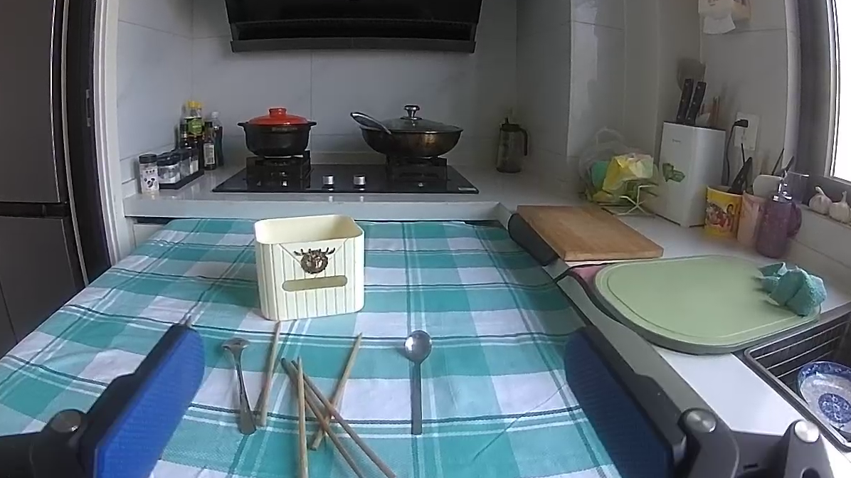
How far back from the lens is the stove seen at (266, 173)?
Somewhere near 1326 mm.
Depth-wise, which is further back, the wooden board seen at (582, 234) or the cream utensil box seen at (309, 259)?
That's the wooden board.
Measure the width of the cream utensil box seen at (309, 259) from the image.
I'd say 158 mm.
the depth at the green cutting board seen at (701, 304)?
Roughly 490 mm from the viewpoint.
